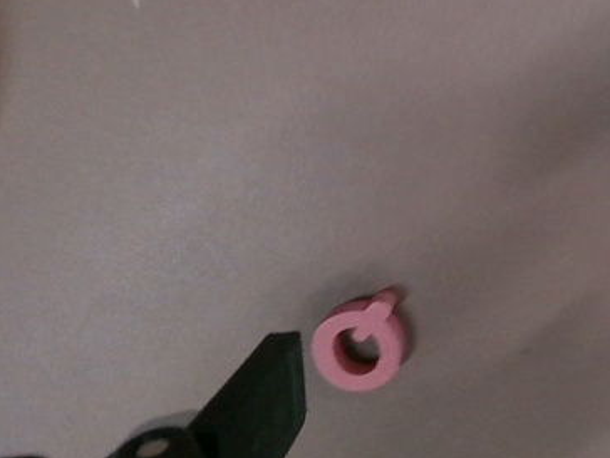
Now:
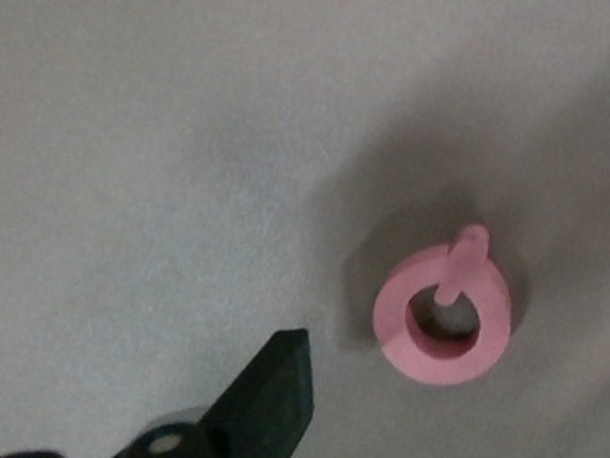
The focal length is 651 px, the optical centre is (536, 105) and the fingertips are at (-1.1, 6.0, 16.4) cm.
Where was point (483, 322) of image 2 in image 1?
[383, 354]
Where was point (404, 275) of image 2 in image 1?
[334, 319]
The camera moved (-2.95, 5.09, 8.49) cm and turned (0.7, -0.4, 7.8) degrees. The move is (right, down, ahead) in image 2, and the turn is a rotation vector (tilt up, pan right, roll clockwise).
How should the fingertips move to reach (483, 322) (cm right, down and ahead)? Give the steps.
Same point in image 1: (383, 354)
Lens distortion: small
With the camera's turn undone = (383, 354) rotated by (-0.7, 0.4, -7.8) degrees = (423, 381)
Parallax in x = 423 − 483 = -60 px
Pixels from centre = 423 − 536 = -113 px
Depth = (focal length × move right − pixels from centre × move ahead) / parallax = (651 × (-2.95) − (-113) × 8.49) / (-60) = (-1920.45 − (-959.37)) / (-60) = -961.08 / (-60) = 16.0 cm
Right of the camera = (x − centre x) × depth / focal length = (483 − 536) × 16.0 / 651 = -1.3 cm
Down from the camera = (y − centre y) × depth / focal length = (322 − 105) × 16.0 / 651 = 5.3 cm
Offset = (right, down, depth) − fingertips = (-1.3, 5.3, 16.0) − (-1.1, 6.0, 16.4) = (-0.2, -0.7, -0.4) cm
Would the fingertips close on that exact spot? yes
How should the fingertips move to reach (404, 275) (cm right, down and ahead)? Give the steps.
Same point in image 1: (334, 319)
Lens distortion: small
With the camera's turn undone = (334, 319) rotated by (-0.7, 0.4, -7.8) degrees = (370, 353)
Parallax in y = 353 − 275 = 78 px
Pixels from centre = 353 − 105 = 248 px
Depth = (focal length × move down − pixels from centre × move ahead) / parallax = (651 × 5.09 − 248 × 8.49) / 78 = (3313.59 − 2105.52) / 78 = 1208.07 / 78 = 15.5 cm
Right of the camera = (x − centre x) × depth / focal length = (404 − 536) × 15.5 / 651 = -3.1 cm
Down from the camera = (y − centre y) × depth / focal length = (275 − 105) × 15.5 / 651 = 4.0 cm
Offset = (right, down, depth) − fingertips = (-3.1, 4.0, 15.5) − (-1.1, 6.0, 16.4) = (-2.0, -2.0, -0.9) cm
Would the fingertips close on that exact spot? no
